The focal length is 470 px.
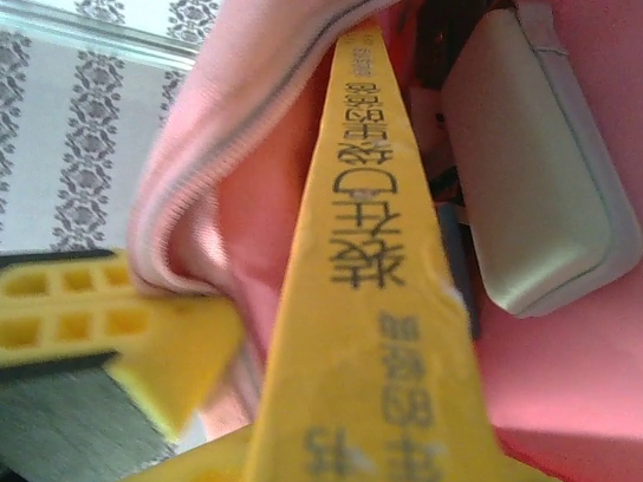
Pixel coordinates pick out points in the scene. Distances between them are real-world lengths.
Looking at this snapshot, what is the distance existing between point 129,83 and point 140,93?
24 mm

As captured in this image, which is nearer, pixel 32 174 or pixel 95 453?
pixel 95 453

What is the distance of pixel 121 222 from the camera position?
755mm

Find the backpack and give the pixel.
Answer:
[621,384]

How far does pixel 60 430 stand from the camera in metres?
0.107

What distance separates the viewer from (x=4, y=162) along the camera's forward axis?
71.0 centimetres

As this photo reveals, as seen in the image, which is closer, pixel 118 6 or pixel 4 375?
pixel 4 375

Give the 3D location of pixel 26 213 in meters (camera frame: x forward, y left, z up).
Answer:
(0.708, 0.442, 0.041)

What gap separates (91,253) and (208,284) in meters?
0.037

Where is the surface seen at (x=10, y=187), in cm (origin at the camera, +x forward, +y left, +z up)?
(70.6, 46.5, 8.0)

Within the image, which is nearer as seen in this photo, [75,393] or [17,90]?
[75,393]

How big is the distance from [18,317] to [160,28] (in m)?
0.797

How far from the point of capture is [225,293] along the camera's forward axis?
0.139 meters

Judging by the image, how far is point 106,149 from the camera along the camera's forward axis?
77.0cm

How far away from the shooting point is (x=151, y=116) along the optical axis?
809 mm

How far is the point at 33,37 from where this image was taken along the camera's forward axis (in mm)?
761

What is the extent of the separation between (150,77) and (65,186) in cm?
23.9

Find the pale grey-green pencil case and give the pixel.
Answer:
[537,171]

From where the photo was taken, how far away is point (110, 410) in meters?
0.109
